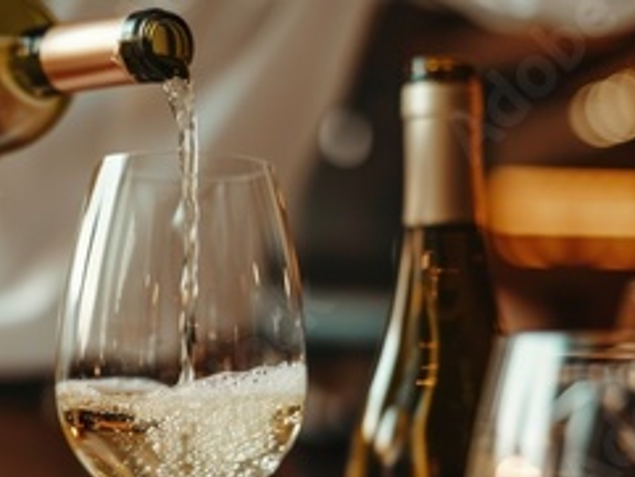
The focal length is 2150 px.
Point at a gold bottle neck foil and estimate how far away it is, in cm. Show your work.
Pixel: (443, 146)
Endpoints: (441, 61), (443, 222)
Span in the image = √((443 − 441)² + (222 − 61)²) = 161 px
True span ≈ 7.4 cm
Depth = focal length × true span / span in the image = 2150 × 7.4 / 161 = 98.8 cm
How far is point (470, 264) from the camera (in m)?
1.08
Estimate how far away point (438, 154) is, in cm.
99.7
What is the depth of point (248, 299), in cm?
93.5
